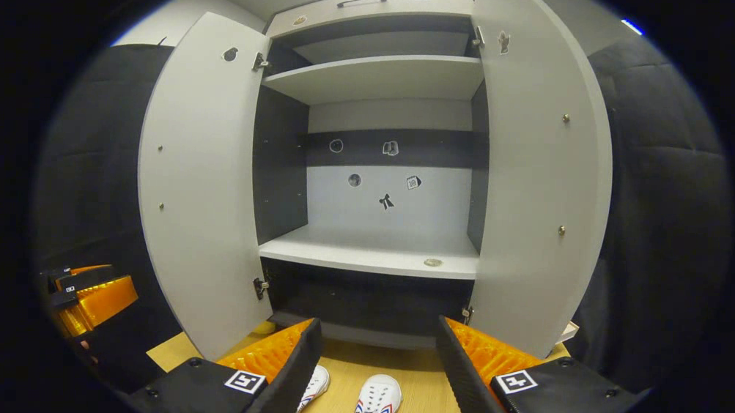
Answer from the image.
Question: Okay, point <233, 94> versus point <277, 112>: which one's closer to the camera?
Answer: point <233, 94>

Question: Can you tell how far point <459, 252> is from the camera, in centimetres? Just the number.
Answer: 46.2

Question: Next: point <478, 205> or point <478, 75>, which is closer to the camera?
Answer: point <478, 75>

